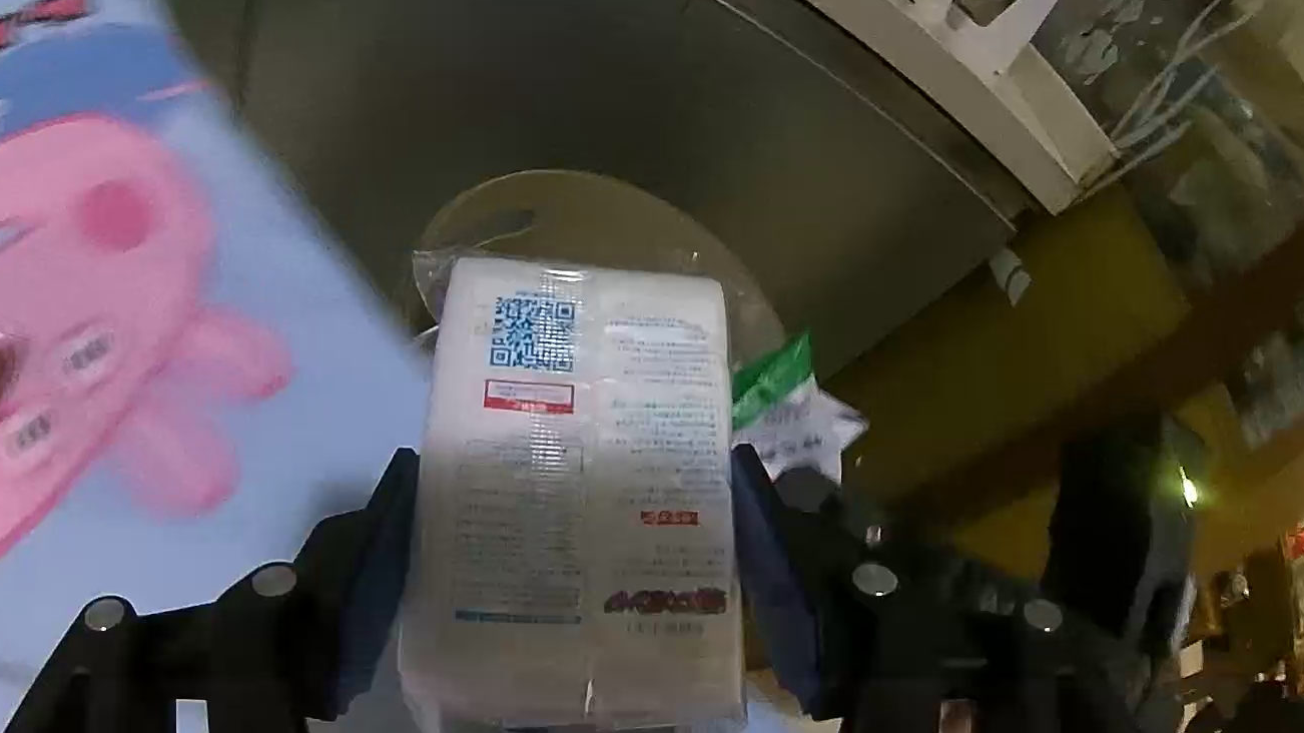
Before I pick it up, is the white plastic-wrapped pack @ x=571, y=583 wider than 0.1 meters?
no
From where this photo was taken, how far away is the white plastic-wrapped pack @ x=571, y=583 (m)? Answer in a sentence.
The white plastic-wrapped pack @ x=571, y=583 lies at roughly 0.100 meters from the camera.
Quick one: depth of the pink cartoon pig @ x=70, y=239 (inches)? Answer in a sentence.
The pink cartoon pig @ x=70, y=239 sits 6.2 inches from the camera.
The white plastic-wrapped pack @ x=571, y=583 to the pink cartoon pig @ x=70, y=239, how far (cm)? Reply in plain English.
Straight-line distance, the white plastic-wrapped pack @ x=571, y=583 to the pink cartoon pig @ x=70, y=239: 19.3 centimeters.
